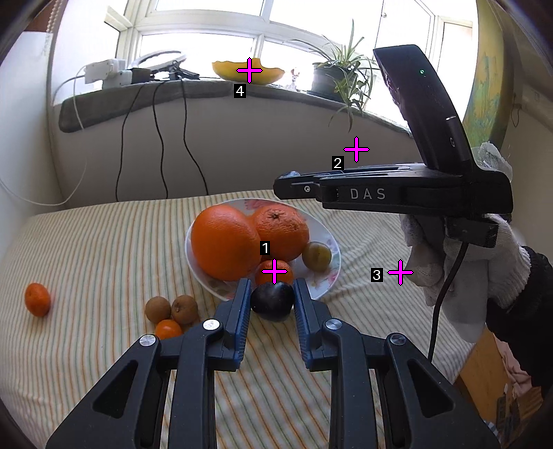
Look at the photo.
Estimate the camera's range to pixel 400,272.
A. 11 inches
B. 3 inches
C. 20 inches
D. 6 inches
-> A
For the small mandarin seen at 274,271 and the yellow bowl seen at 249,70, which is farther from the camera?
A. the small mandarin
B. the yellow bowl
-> B
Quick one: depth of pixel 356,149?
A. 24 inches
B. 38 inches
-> A
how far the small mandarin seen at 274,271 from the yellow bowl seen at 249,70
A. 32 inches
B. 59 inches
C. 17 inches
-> C
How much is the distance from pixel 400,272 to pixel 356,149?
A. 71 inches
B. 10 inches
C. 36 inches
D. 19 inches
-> D
